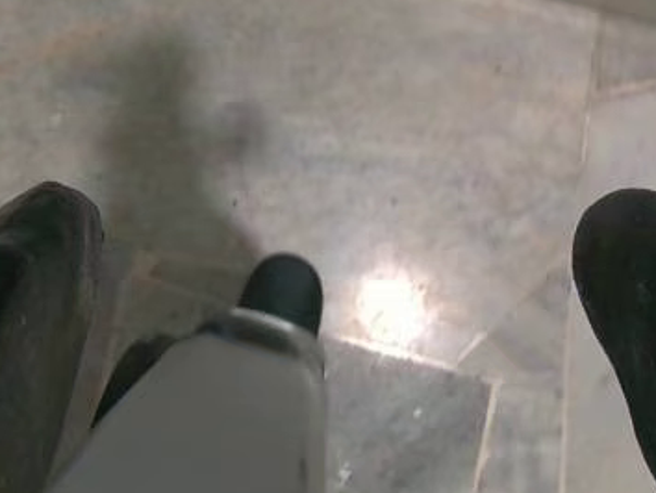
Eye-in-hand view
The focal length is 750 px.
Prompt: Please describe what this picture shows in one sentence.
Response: The picture shows a stone-tiled floor with a bright glare and a soft shadow on it, with dark rounded shapes at the left and right edges and a pale object with a black rounded tip at the bottom.

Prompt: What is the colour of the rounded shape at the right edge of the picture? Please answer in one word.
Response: Black

Prompt: What distance is the point at (286, 101) from the camera at? Measure in millimetres.
Response: 622

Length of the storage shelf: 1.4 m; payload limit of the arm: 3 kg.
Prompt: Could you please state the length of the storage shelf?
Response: The length is 1.4 m.

Prompt: Depth estimate for the marble floor tiles at (297, 62), please. Measure in millimetres.
Response: 619

Prompt: Tell me the distance between the marble floor tiles at (297, 62) and the point at (458, 49). Measure in millimetres.
Response: 136

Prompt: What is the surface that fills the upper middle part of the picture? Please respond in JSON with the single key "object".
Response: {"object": "tiled floor"}

